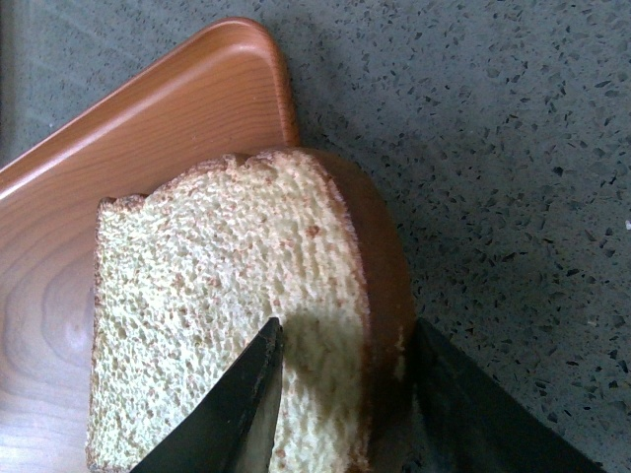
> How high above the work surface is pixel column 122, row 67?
0.0 cm.
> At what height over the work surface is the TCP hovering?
2.6 cm.
